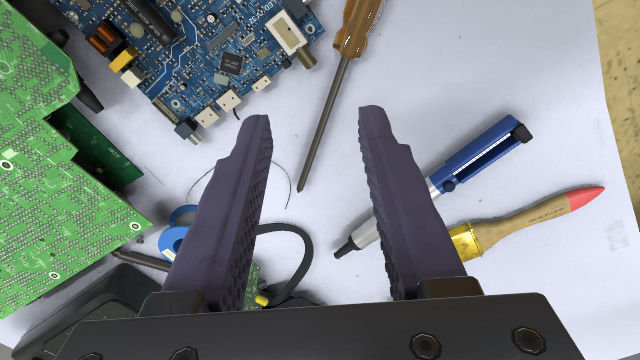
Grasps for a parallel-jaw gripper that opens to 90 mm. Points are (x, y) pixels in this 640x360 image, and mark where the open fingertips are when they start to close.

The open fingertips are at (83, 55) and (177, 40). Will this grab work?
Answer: No

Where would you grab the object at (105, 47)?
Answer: [[70, 9], [171, 78]]

